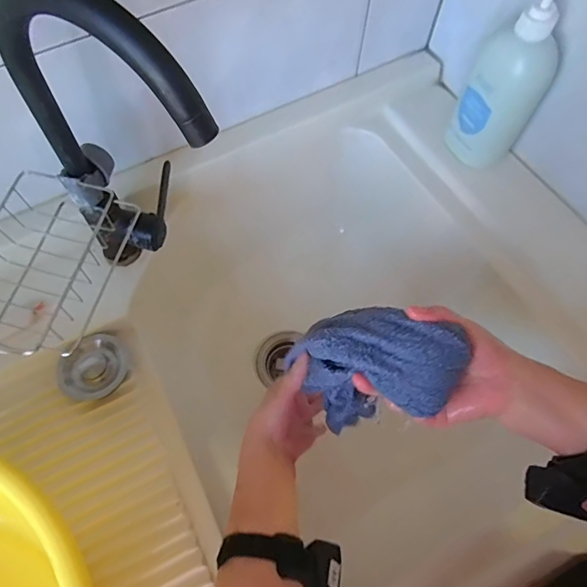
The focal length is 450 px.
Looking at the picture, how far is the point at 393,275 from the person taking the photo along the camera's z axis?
685 millimetres

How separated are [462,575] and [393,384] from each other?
0.321m

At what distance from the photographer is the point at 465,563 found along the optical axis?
51.9 cm

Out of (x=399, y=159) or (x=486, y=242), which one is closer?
(x=486, y=242)

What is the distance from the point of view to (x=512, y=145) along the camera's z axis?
64.6cm

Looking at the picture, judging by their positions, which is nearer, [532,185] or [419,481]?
[419,481]

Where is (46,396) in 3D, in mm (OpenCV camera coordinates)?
(-312, 131, 533)

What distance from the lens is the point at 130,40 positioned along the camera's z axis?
259mm

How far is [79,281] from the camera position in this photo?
1.374 feet

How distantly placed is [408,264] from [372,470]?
29.2cm

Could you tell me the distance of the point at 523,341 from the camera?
57.7cm

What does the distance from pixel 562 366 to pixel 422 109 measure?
404 millimetres

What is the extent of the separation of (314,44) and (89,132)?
12.34 inches

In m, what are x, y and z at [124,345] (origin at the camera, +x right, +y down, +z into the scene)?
(-0.207, 0.064, 0.528)

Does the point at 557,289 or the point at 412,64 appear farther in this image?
the point at 412,64

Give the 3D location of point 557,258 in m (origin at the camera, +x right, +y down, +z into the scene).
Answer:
(0.325, -0.041, 0.593)

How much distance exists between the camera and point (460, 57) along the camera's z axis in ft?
2.238

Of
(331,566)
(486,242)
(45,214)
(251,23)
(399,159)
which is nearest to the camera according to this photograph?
(331,566)

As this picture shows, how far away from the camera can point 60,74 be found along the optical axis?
46.4 cm

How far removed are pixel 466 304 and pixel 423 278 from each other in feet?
0.222

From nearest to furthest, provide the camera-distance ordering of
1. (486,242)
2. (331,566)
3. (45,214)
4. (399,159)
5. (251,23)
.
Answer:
(331,566), (45,214), (251,23), (486,242), (399,159)

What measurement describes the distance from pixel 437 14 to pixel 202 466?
691mm

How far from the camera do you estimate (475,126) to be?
23.55 inches
